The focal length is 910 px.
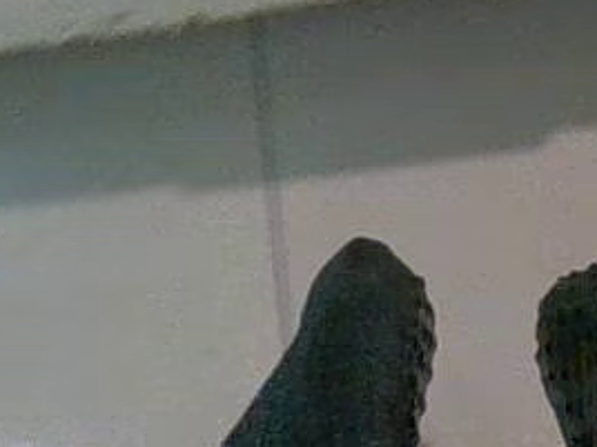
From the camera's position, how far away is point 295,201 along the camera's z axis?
71.2cm

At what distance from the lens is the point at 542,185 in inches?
26.44

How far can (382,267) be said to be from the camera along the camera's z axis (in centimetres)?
8.9

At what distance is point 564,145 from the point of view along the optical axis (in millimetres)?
679

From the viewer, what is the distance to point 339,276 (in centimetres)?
8.9

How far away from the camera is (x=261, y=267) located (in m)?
0.707
